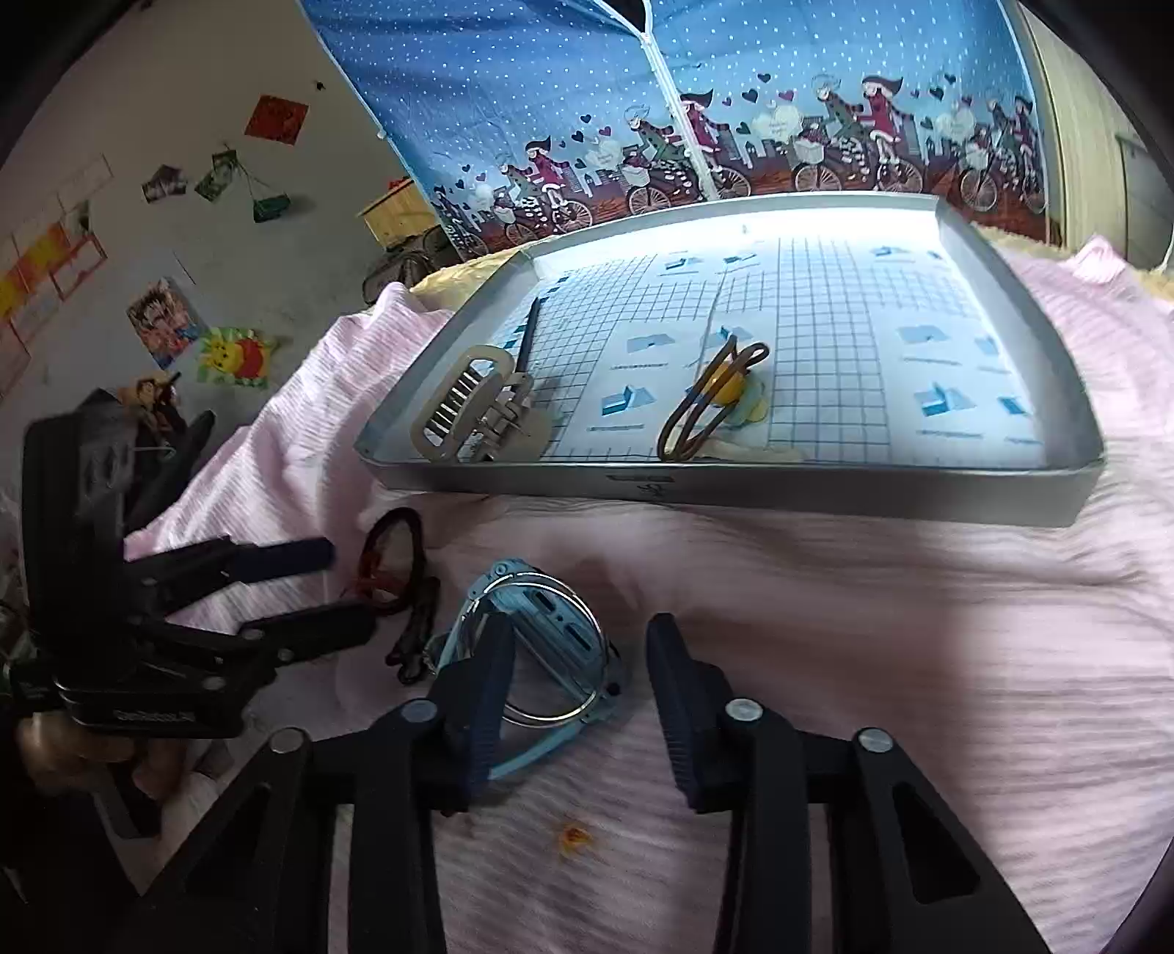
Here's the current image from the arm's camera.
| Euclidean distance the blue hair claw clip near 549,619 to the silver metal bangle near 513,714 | 3.4 cm |
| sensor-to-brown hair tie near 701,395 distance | 17.0 cm |
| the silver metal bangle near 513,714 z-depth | 12.8 cm |
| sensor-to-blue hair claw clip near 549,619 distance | 12.4 cm |
